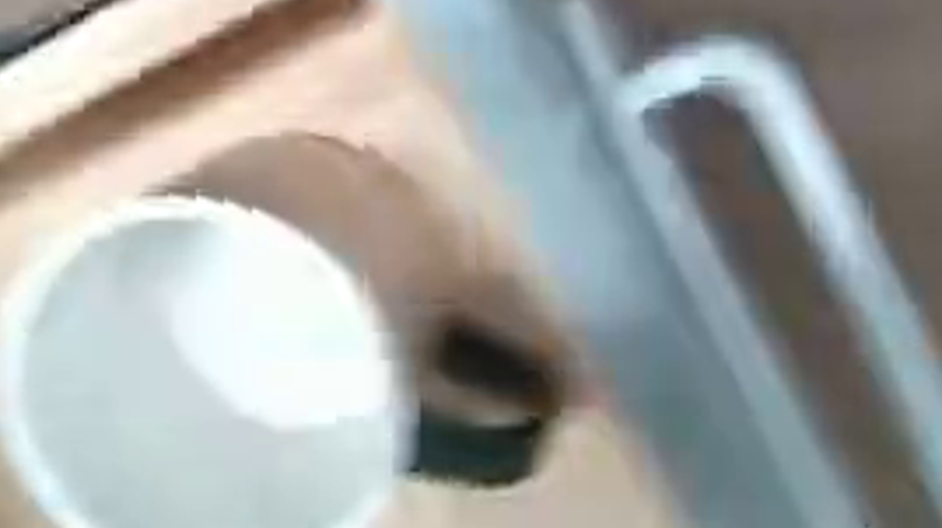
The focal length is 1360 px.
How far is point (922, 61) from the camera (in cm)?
50.8
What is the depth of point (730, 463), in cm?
24.1
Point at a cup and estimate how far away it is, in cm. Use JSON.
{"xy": [236, 354], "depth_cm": 36.8}
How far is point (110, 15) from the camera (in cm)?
28.1
